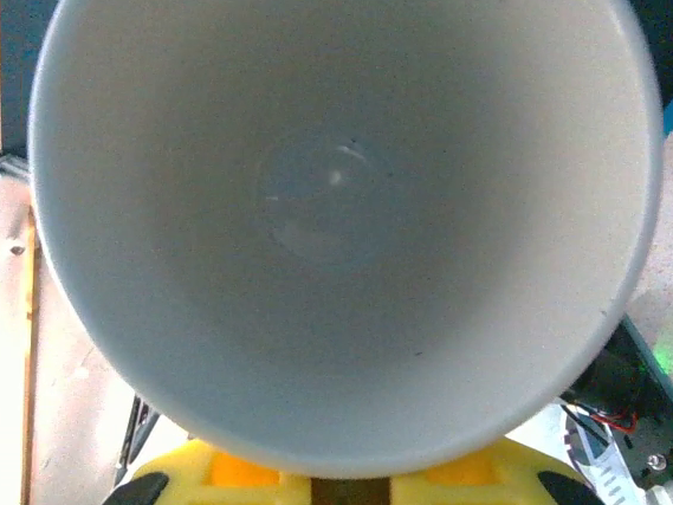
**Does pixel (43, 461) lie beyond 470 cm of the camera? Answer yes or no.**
no

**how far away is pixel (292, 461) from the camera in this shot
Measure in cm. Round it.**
6 cm

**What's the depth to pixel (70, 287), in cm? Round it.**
6 cm

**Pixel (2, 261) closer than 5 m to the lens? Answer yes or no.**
yes

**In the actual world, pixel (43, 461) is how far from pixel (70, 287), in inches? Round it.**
134 in

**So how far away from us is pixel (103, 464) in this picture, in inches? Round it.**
114 in

